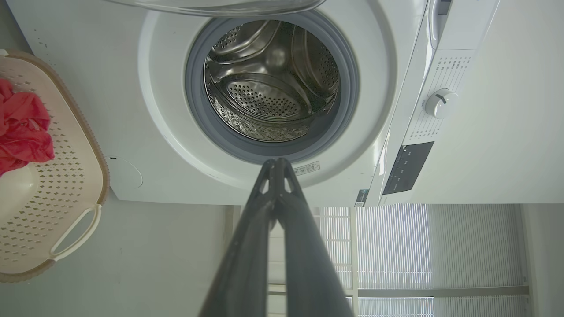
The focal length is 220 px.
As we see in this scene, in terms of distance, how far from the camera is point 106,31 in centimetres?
36.5

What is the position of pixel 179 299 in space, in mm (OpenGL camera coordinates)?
(-486, -715, -1008)

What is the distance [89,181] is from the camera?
1.409 feet

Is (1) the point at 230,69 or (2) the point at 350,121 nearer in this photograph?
(2) the point at 350,121

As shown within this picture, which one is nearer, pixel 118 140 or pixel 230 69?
pixel 118 140

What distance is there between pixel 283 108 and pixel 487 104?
0.600m

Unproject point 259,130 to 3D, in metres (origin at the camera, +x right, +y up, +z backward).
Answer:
(-0.056, 0.051, -0.556)

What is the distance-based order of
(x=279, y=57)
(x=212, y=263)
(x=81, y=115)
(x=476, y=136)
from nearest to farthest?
1. (x=81, y=115)
2. (x=476, y=136)
3. (x=279, y=57)
4. (x=212, y=263)

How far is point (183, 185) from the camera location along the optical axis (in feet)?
1.850

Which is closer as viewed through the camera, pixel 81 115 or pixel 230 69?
pixel 81 115

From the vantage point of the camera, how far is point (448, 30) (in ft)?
1.135

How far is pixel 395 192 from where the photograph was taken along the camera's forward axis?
21.96 inches

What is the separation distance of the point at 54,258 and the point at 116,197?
0.353m

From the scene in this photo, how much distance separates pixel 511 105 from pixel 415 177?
0.815 ft

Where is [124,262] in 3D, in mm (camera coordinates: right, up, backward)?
(-502, -360, -674)

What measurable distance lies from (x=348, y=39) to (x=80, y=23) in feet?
1.536

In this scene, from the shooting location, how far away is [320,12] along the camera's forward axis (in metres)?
0.357

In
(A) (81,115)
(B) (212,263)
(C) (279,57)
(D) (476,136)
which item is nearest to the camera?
(A) (81,115)

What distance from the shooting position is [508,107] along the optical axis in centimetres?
44.6

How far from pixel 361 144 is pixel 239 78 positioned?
0.539m

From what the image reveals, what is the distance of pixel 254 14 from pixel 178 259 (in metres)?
1.081

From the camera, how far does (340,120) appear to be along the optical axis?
0.454m

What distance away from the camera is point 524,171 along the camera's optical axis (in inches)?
21.74
